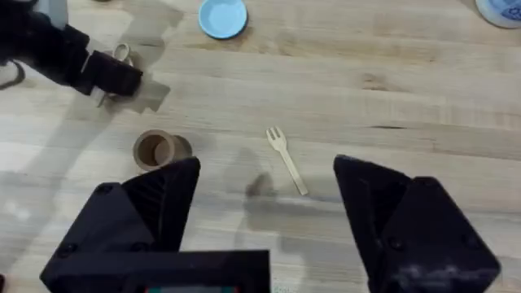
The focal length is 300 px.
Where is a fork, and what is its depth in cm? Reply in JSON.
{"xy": [286, 156], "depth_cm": 45.0}
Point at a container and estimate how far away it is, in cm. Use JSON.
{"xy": [156, 150], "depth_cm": 43.4}
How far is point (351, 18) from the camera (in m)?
0.48
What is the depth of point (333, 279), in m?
0.43
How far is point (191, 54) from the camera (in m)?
0.48
